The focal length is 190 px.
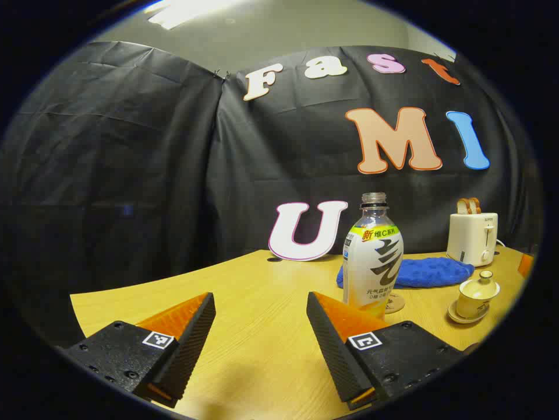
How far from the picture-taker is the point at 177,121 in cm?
73.2

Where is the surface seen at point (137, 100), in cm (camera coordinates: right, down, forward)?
(-60.5, -55.5, 49.9)

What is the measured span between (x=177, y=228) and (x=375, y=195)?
2.622 ft

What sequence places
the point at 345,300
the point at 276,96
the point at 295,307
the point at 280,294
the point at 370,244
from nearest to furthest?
1. the point at 370,244
2. the point at 345,300
3. the point at 295,307
4. the point at 280,294
5. the point at 276,96

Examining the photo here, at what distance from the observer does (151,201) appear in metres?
0.627

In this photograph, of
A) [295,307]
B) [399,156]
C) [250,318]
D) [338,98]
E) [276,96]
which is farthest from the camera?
[276,96]

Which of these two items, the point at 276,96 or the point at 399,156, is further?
the point at 276,96

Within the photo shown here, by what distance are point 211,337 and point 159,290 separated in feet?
0.795

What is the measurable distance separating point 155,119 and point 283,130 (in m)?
0.626

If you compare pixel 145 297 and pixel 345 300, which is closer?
pixel 345 300

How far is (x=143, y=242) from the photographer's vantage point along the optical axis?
58.0cm

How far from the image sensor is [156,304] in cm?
27.2

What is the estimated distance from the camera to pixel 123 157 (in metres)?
0.502

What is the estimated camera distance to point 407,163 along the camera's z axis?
1.958ft

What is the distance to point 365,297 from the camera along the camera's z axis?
0.160m

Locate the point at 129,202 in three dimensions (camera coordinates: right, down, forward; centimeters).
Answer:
(-56.1, -3.8, 53.8)

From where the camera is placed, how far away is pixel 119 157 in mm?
484

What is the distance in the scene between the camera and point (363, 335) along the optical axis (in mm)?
64

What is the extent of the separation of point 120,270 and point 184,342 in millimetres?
696

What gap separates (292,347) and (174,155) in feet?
2.935

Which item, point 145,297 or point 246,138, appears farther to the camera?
point 246,138

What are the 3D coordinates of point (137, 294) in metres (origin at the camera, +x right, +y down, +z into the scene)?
(-0.324, 0.221, 0.296)

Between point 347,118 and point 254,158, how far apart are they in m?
0.524
